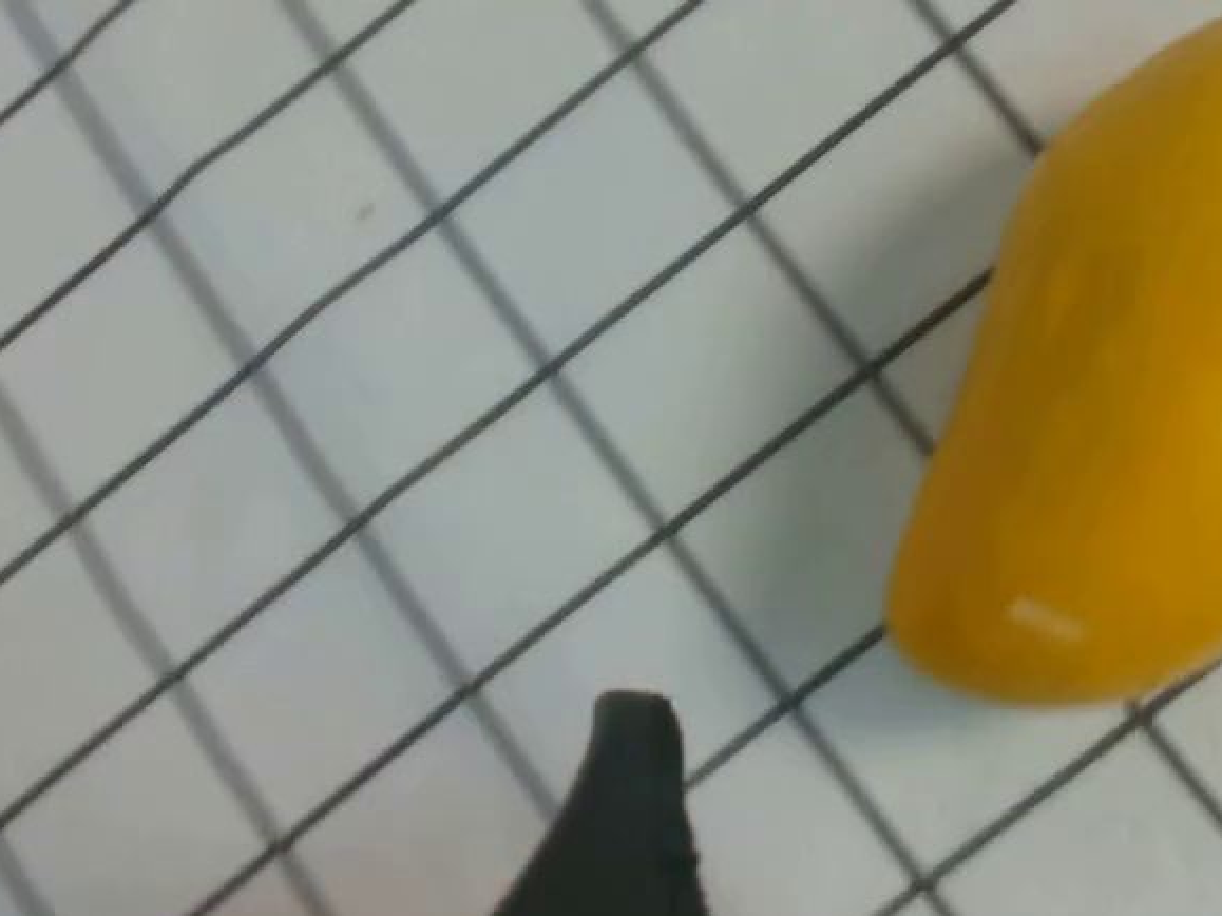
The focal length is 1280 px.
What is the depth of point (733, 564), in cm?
25.1
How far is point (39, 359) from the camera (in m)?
0.283
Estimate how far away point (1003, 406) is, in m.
0.203
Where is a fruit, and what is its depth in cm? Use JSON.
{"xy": [1064, 568], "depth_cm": 19.1}
